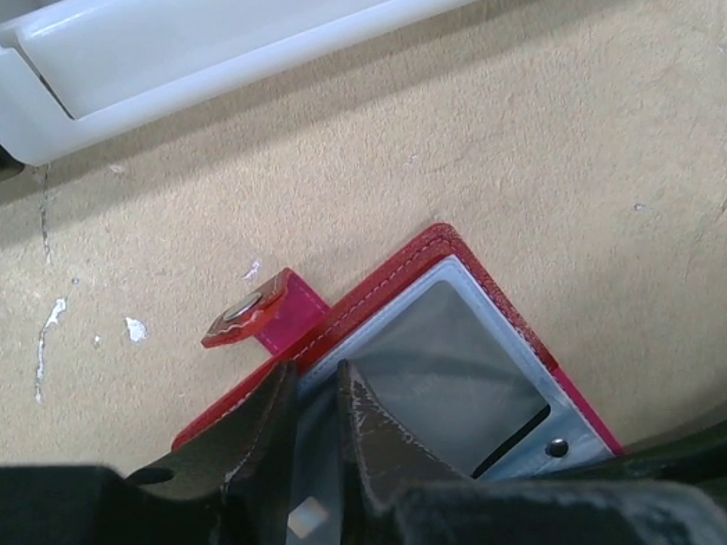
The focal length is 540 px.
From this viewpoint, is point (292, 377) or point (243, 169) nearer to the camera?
point (292, 377)

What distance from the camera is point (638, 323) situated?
170 millimetres

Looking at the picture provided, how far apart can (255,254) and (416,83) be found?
0.066m

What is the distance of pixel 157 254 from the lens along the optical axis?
14.8 centimetres

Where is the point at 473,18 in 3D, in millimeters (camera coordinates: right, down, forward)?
(31, -71, 153)

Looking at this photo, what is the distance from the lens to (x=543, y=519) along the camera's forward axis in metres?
0.032

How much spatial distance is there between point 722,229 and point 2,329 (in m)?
0.215

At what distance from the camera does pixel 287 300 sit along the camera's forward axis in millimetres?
152

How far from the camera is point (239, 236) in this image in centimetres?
15.1

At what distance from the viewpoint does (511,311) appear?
0.534ft

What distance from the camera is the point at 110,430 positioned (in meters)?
0.151

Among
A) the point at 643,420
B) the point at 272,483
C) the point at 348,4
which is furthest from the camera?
the point at 643,420

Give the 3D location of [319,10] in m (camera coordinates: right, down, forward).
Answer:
(-0.009, -0.056, 0.115)

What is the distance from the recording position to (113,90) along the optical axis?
11.0 centimetres

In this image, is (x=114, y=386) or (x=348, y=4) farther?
(x=114, y=386)

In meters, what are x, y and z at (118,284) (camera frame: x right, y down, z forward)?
(-0.068, 0.003, 0.147)

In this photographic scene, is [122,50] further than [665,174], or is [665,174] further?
[665,174]

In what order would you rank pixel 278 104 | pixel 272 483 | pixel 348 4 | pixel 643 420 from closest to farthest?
1. pixel 272 483
2. pixel 348 4
3. pixel 278 104
4. pixel 643 420

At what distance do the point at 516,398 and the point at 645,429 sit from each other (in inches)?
1.90

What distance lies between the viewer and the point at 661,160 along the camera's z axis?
165 mm

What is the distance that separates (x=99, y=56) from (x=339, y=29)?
0.050 metres

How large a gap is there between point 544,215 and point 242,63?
0.096 m

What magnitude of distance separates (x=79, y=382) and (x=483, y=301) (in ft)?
0.384
